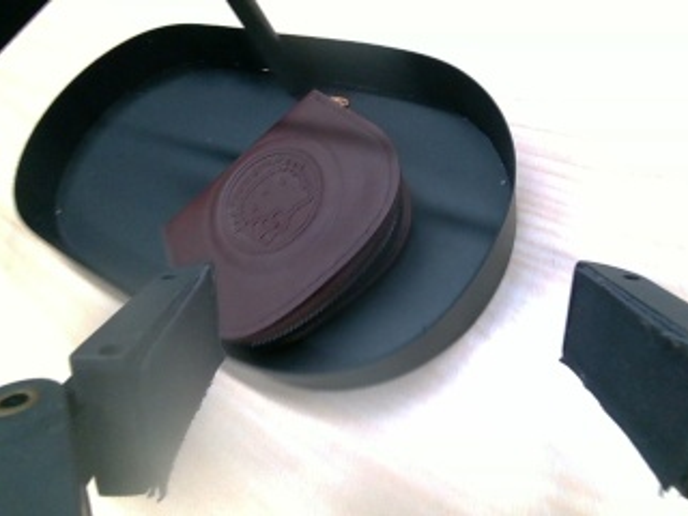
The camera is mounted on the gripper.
| the point at column 123, row 134 vs the point at column 306, row 209 closest | The point at column 306, row 209 |
| the point at column 117, row 151 depth from viewpoint | 0.302 m |
| the point at column 598, row 26 depth from viewpoint | 0.220 m |
| proximity winner the point at column 340, row 454 vs the point at column 29, row 233 | The point at column 340, row 454 |
| 3D distance between the point at column 117, row 151 and the point at column 29, row 233 | 0.074 m |
| measured depth of the point at column 381, row 394 | 0.177 m |
| the point at column 381, row 394 / the point at column 306, row 209 distance | 0.077 m |
